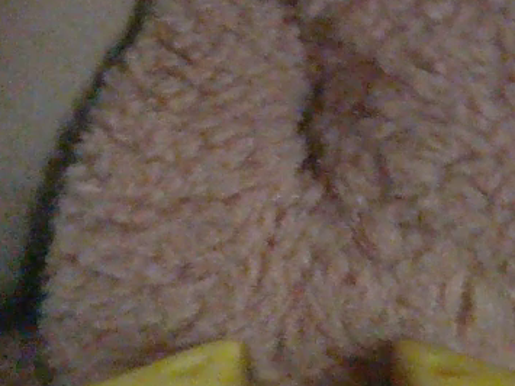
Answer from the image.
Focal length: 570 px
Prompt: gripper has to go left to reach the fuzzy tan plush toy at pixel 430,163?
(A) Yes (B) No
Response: (B)

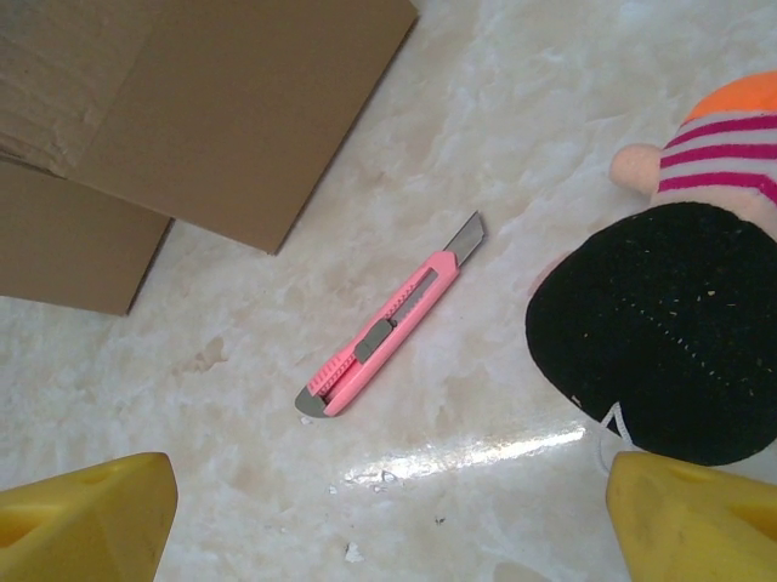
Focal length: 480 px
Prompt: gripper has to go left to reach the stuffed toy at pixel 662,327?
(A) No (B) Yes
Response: (A)

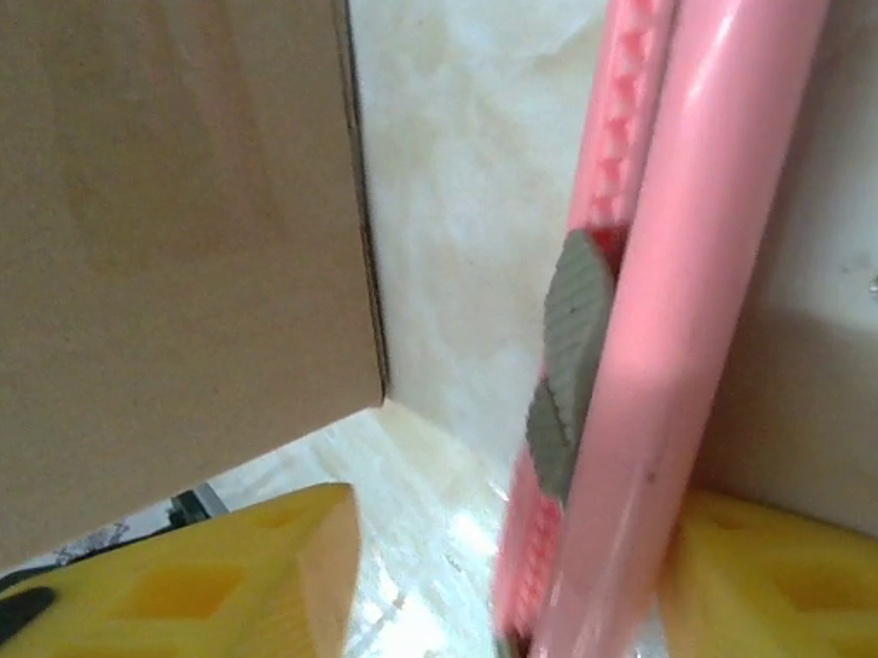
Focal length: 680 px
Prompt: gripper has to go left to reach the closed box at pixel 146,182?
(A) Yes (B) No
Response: (A)

